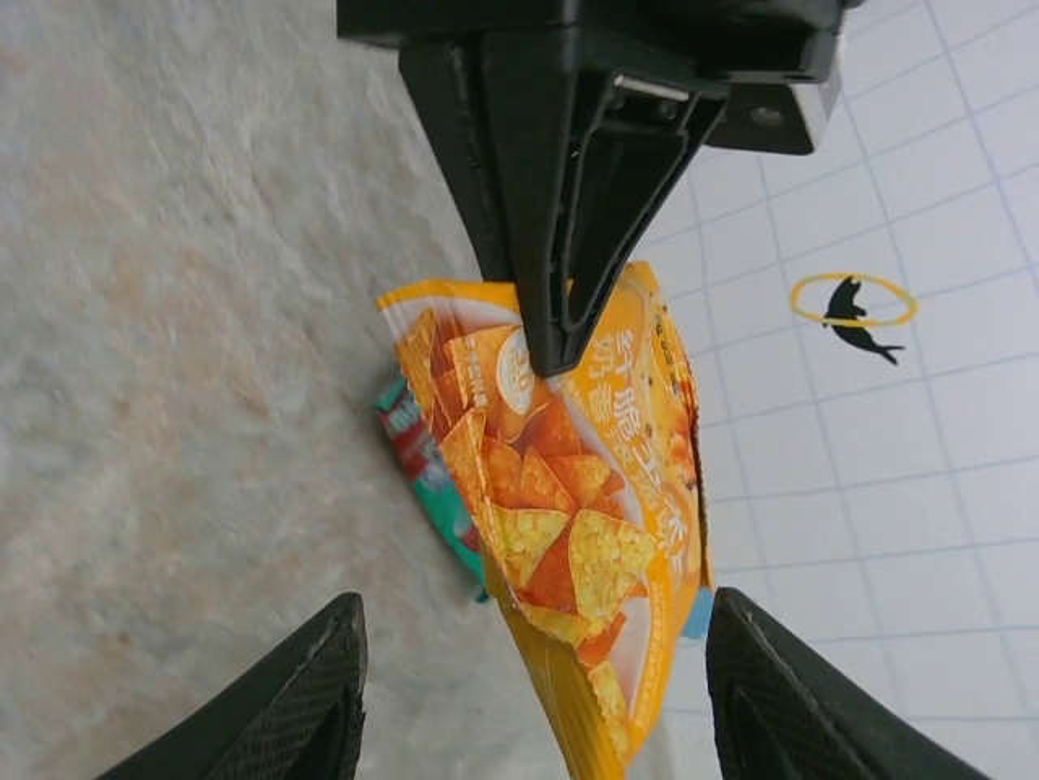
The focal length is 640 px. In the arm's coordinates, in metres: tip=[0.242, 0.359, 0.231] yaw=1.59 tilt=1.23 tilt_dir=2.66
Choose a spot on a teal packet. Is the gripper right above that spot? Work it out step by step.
Teal packet: at (413, 442)
Spot straight below the gripper: (11, 692)
Gap right in the image ≈ 0.150 m
Gap up in the image ≈ 0.144 m
Image right, in the arm's axes = (cos(yaw), sin(yaw)) = (cos(1.59), sin(1.59)) = (-0.019, 1.000)
Image up, in the arm's axes = (-sin(yaw), cos(yaw)) = (-1.000, -0.019)
Move = gap right * image right + gap up * image up = 0.150 * (-0.019, 1.000) + 0.144 * (-1.000, -0.019) = (-0.147, 0.147) m
Target = tip + move = (0.242, 0.359) + (-0.147, 0.147) = (0.095, 0.506) m
Length of the move = sqrt((-0.147)^2 + 0.147^2) = 0.208 m
Lined up (within 0.02 m)? 0.208 >= 0.02, so no
